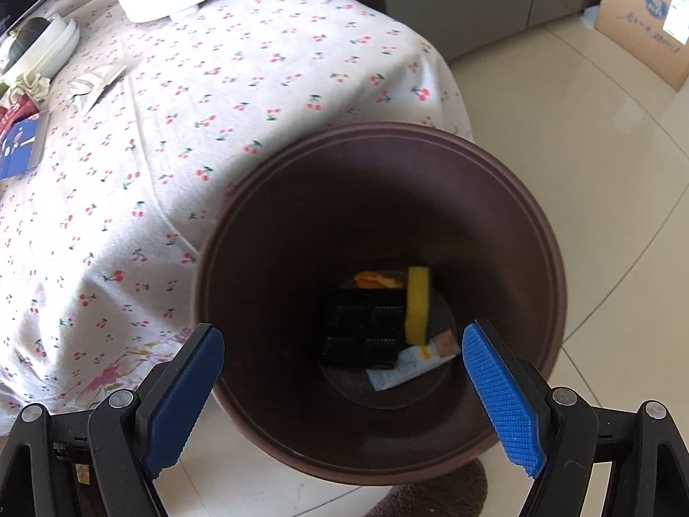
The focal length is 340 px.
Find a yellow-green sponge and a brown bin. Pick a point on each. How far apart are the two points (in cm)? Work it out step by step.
Yellow-green sponge: at (417, 284), depth ≈ 41.2 cm
Brown bin: at (346, 201), depth ≈ 32.8 cm
Gap across the image ≈ 13.2 cm
Depth gap = 41.2 - 32.8 = 8.4 cm
Total distance = sqrt(gap across the image^2 + depth gap^2) = sqrt(13.2^2 + 8.4^2) = 15.6 cm
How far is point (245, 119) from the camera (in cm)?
24.6
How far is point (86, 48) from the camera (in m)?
0.409
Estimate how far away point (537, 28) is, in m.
0.679
